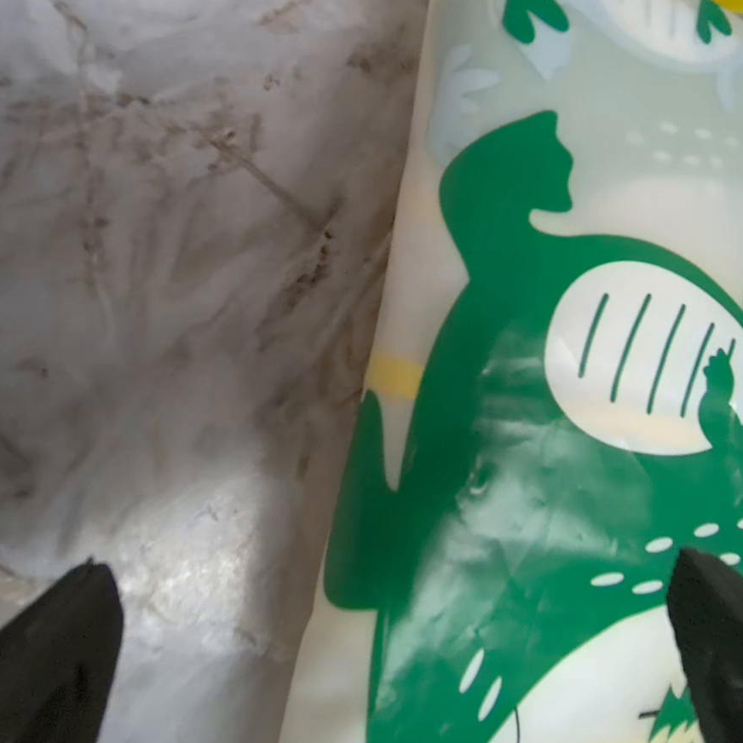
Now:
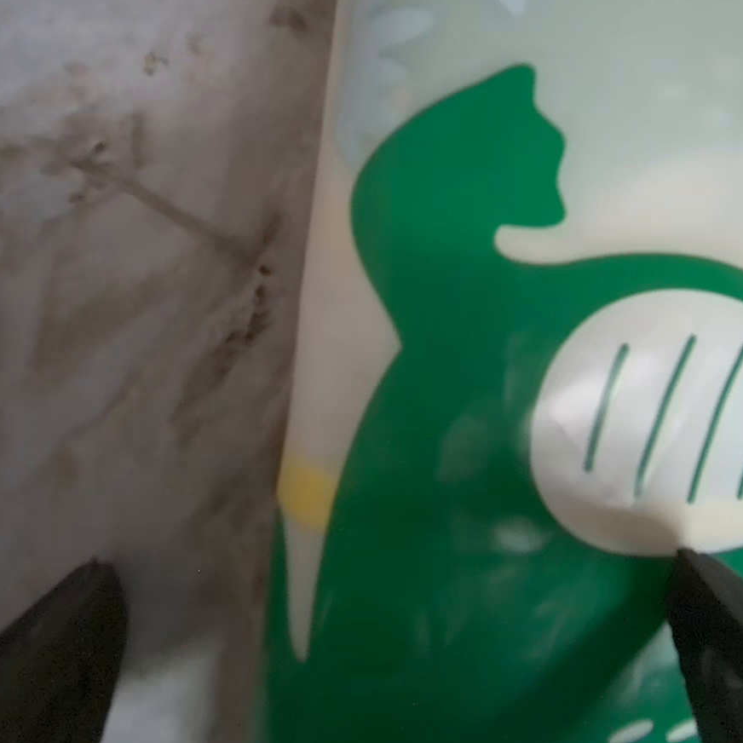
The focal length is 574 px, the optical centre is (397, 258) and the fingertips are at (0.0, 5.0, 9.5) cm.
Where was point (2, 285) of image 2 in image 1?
[159, 219]
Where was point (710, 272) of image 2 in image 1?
[660, 254]
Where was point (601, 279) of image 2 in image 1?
[592, 249]
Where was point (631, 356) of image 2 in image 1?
[610, 302]
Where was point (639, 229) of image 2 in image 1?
[616, 221]
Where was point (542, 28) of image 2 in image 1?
[561, 90]
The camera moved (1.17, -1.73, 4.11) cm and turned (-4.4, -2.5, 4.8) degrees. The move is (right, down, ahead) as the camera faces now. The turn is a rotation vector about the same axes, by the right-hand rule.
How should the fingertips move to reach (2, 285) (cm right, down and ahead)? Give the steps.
Match in image 1: (159, 219)
Lens distortion: small
With the camera's turn undone = (159, 219) rotated by (4.4, 2.5, -4.8) degrees = (182, 194)
Shift in x = 182 - 2 = 180 px
Pixels from centre = 182 - 397 = -215 px
Depth = (focal length * move right - pixels from centre * move ahead) / shift = (574 * 1.17 - (-215) * 4.11) / 180 = (671.58 - (-883.65)) / 180 = 1555.23 / 180 = 8.6 cm
Right of the camera = (x - centre x) * depth / focal length = (2 - 397) * 8.6 / 574 = -5.9 cm
Down from the camera = (y - centre y) * depth / focal length = (285 - 258) * 8.6 / 574 = 0.4 cm
Offset = (right, down, depth) - fingertips = (-5.9, 0.4, 8.6) - (0.0, 5.0, 9.5) = (-5.9, -4.6, -0.9) cm
If I closed now, would that point be between the fingertips? no
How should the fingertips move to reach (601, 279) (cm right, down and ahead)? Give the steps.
Match in image 1: (592, 249)
Lens distortion: small
With the camera's turn undone = (592, 249) rotated by (4.4, 2.5, -4.8) degrees = (618, 187)
Shift in y = 187 - 279 = -92 px
Pixels from centre = 187 - 258 = -71 px
Depth = (focal length * move down - pixels from centre * move ahead) / shift = (574 * (-1.73) - (-71) * 4.11) / (-92) = (-993.02 - (-291.81)) / (-92) = -701.21 / (-92) = 7.6 cm
Right of the camera = (x - centre x) * depth / focal length = (601 - 397) * 7.6 / 574 = 2.7 cm
Down from the camera = (y - centre y) * depth / focal length = (279 - 258) * 7.6 / 574 = 0.3 cm
Offset = (right, down, depth) - fingertips = (2.7, 0.3, 7.6) - (0.0, 5.0, 9.5) = (2.7, -4.7, -1.9) cm
If I closed now, would that point be between the fingertips? no
